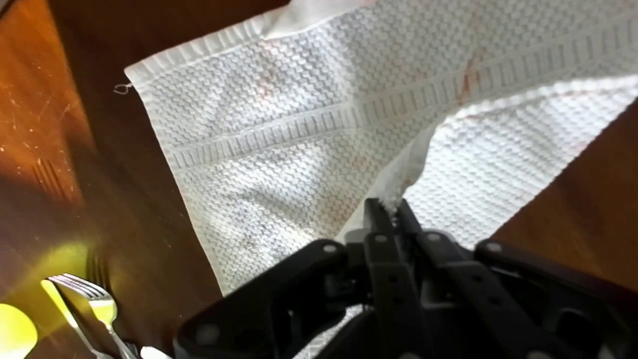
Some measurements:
(1) camera to point (373, 70) distance pls
Solution: As far as I can tell, point (373, 70) is 0.200m from the camera.
(2) How far is point (373, 70) away from point (429, 63)?
Solution: The distance separating point (373, 70) and point (429, 63) is roughly 0.029m.
(3) How far is point (75, 193) from where the picture was taken?
Solution: The camera is separated from point (75, 193) by 0.285m.
(4) How far off is point (330, 263) from whoever took this picture?
Solution: The camera sees point (330, 263) at a depth of 0.113m.
(5) How far is point (36, 340) located from point (75, 193)?
Solution: The actual distance between point (36, 340) and point (75, 193) is close to 0.196m.
(6) Say how far point (474, 240) is from point (330, 263).
Solution: The estimated distance from point (330, 263) to point (474, 240) is 0.122m.
